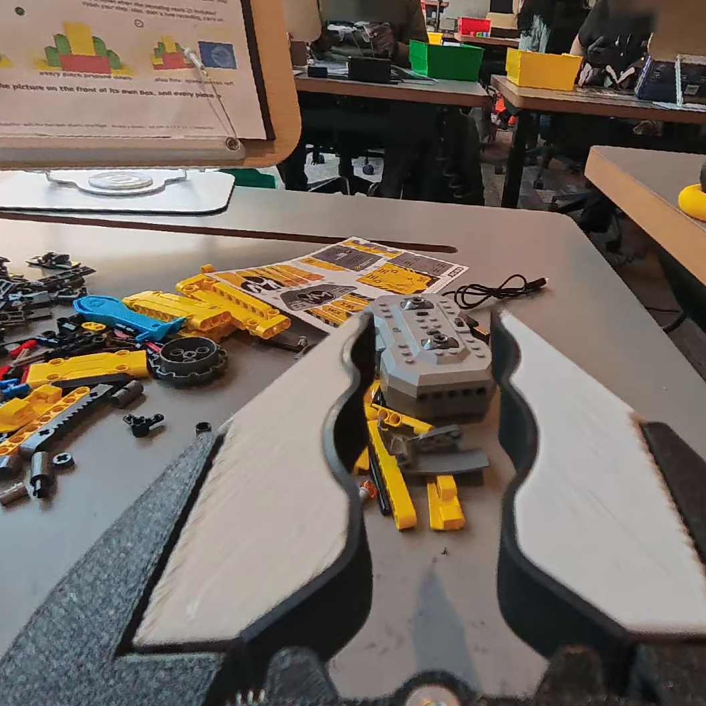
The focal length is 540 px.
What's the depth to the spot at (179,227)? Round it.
around 56 cm
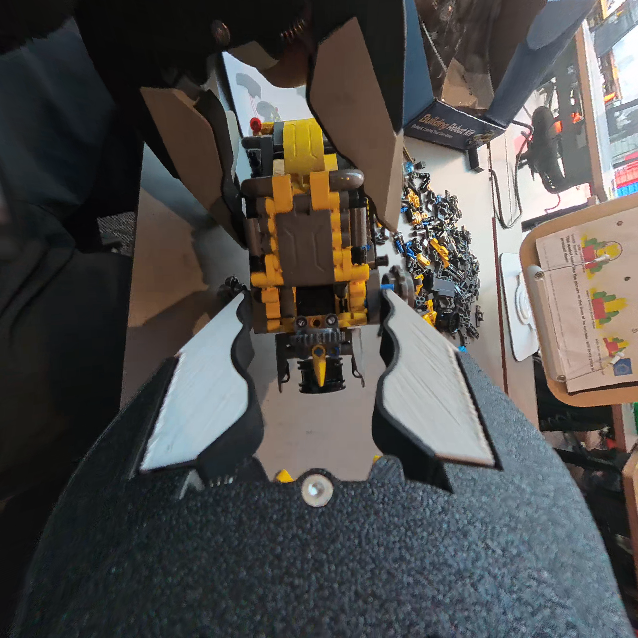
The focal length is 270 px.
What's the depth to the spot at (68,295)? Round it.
around 24 cm
